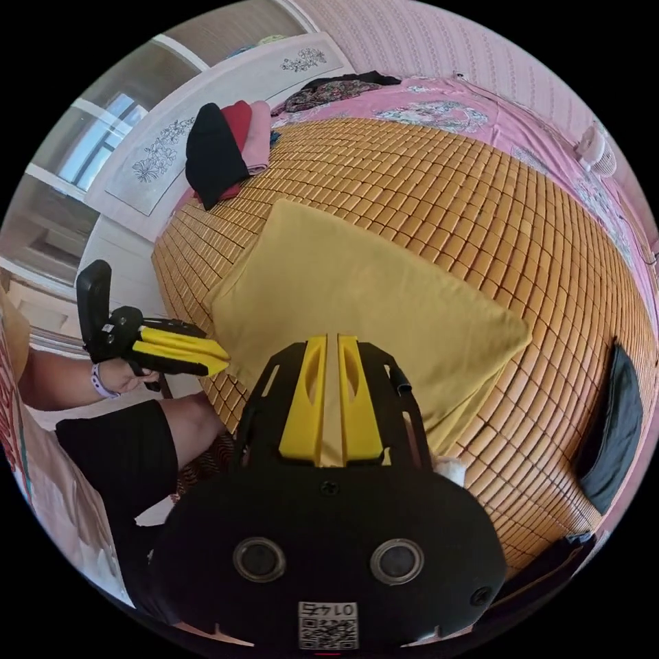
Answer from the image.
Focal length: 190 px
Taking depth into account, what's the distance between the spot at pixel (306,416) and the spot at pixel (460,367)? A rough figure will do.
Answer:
0.18 meters
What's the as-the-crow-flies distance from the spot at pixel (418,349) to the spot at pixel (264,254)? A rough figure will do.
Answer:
0.27 meters
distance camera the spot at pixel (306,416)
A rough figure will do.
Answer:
0.07 meters
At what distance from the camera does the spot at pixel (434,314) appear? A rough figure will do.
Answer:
0.19 meters
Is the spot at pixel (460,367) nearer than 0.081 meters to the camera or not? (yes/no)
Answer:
no
